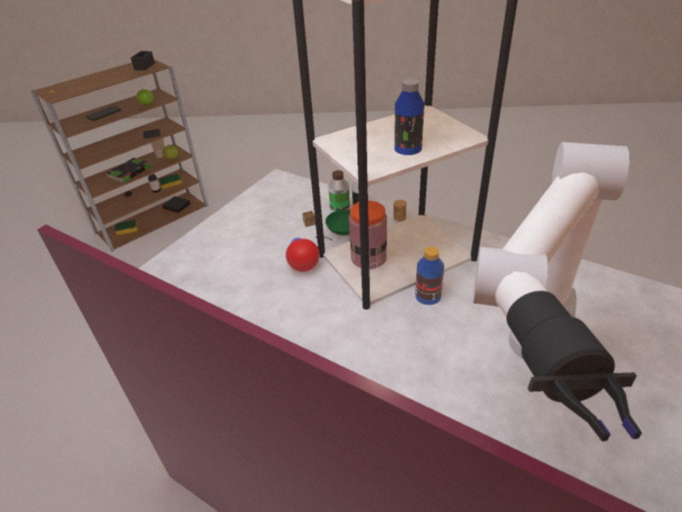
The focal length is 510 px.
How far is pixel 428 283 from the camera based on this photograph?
1.060 meters

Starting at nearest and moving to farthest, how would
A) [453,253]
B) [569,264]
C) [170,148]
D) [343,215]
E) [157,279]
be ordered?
[569,264], [157,279], [453,253], [343,215], [170,148]

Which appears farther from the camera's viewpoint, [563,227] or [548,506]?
[563,227]

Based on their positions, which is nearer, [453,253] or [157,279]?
[157,279]

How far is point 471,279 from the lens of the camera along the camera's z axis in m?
1.155

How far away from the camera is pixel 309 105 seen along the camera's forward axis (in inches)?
39.23

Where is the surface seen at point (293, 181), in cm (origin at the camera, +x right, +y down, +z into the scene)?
(-14.3, -22.5, 152.8)

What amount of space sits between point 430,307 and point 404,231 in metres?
0.263

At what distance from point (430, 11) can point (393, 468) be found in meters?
0.859

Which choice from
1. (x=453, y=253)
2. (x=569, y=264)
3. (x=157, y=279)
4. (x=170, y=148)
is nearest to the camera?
(x=569, y=264)

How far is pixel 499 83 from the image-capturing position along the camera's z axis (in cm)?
93.1

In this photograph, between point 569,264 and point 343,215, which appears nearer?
point 569,264

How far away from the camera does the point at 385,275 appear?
116.5cm

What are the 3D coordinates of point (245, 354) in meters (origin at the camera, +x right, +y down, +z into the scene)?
(-0.154, 0.158, 0.814)

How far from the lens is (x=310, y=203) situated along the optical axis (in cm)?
143.0

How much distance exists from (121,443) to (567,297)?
154.2cm

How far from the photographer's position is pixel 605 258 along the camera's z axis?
7.699ft

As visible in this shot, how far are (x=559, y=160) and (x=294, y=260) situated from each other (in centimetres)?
61.9

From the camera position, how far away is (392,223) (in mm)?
1338

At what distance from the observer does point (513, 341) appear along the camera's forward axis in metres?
0.976

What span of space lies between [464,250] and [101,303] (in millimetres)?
816

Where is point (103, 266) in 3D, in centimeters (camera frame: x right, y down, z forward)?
(-43.5, 2.0, 93.0)

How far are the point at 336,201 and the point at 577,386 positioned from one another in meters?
0.906
